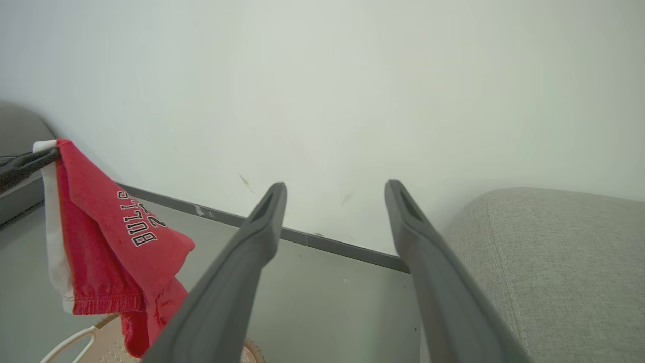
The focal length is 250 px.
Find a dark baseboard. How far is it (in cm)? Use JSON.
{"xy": [327, 242], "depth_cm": 61.4}
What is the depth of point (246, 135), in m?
0.520
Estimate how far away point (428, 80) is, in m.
0.341
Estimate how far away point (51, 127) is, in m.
0.816
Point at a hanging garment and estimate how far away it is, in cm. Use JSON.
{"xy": [110, 237], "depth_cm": 22.2}
